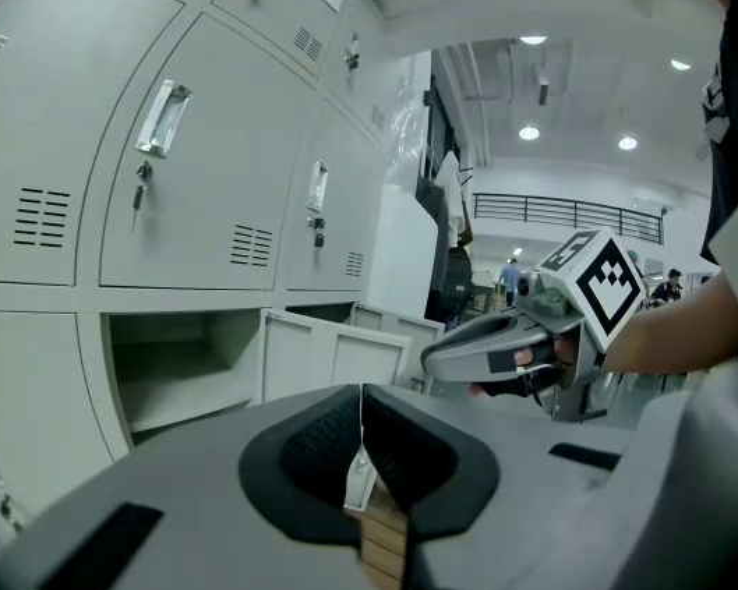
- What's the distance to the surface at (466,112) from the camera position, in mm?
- Roughly 4044 millimeters from the viewpoint.
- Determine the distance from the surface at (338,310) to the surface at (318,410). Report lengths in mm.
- It's about 582 millimeters.
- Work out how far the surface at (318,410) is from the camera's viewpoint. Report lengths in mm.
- I'd estimate 80 millimeters.
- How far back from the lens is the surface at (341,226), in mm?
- Approximately 501 millimeters.
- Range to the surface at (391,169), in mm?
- It's about 659 millimeters away.
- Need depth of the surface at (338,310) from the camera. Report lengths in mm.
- I'd say 657 millimeters.
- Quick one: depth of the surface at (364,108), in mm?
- Depth: 478 millimeters.
